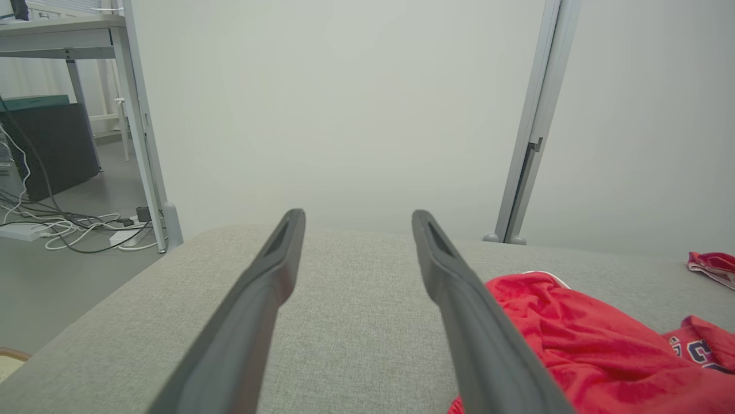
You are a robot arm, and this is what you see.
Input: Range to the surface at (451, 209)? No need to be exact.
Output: 30 in
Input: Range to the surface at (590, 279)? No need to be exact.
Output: 15 in
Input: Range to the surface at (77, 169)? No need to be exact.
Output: 64 in
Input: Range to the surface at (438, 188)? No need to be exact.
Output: 29 in
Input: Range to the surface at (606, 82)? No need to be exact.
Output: 24 in
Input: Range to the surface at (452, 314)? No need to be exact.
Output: 3 in
